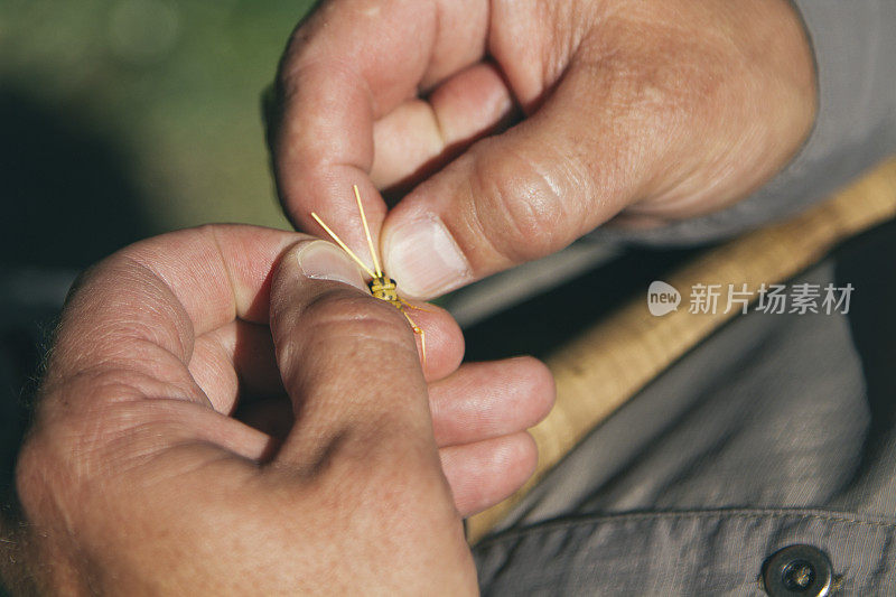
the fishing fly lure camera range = 7.3 in.
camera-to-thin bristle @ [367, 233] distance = 7.3 in.
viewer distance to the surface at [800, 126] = 8.0 in.
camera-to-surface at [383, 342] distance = 5.6 in.
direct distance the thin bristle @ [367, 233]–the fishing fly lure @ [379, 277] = 0.3 in.
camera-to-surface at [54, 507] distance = 5.2 in.
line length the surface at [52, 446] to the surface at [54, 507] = 0.3 in.
